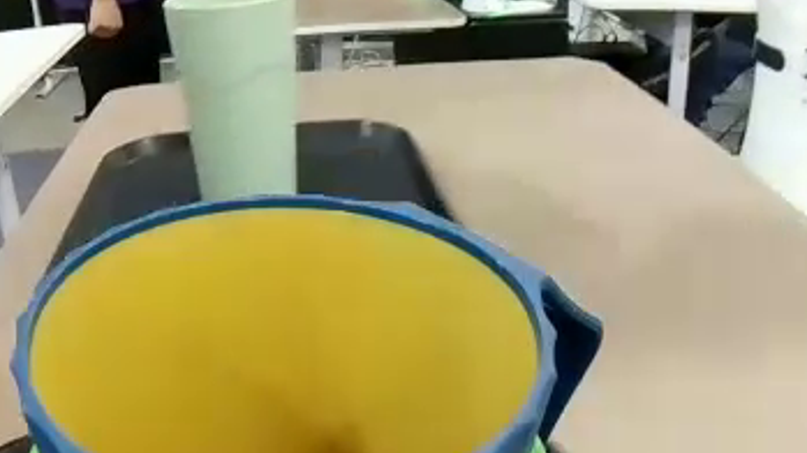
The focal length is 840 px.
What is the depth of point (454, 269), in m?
0.129
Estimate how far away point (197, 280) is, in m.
0.140
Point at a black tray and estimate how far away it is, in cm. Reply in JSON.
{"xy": [361, 160], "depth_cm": 68.0}
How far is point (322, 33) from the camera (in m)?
1.798
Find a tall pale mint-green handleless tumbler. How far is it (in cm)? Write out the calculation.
Pixel: (232, 33)
Edges: (186, 96), (294, 84)
Size in the image = sqrt((294 - 186)^2 + (96 - 84)^2) = 109 px
Real size: about 7.3 cm
Distance = focal length * real size / size in the image = 840 * 7.3 / 109 = 56.3 cm
